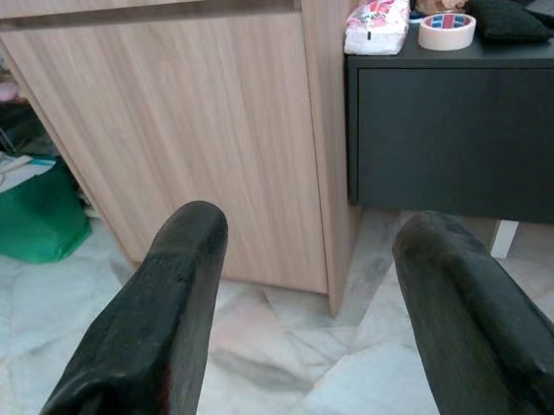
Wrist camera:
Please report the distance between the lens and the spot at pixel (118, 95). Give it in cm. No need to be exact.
The camera is 69 cm from the spot at pixel (118, 95).
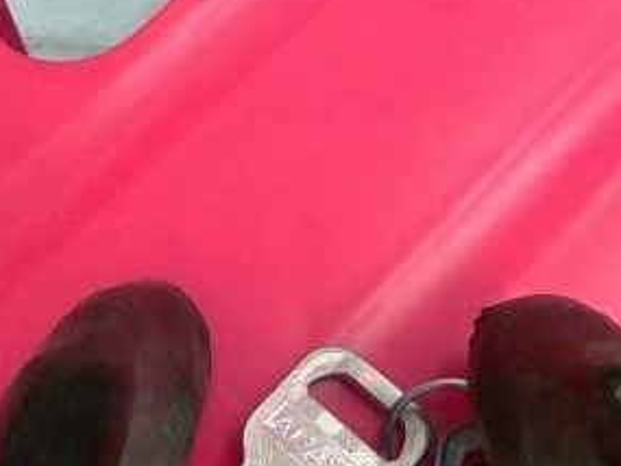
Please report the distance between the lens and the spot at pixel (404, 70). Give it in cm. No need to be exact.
The camera is 12 cm from the spot at pixel (404, 70).
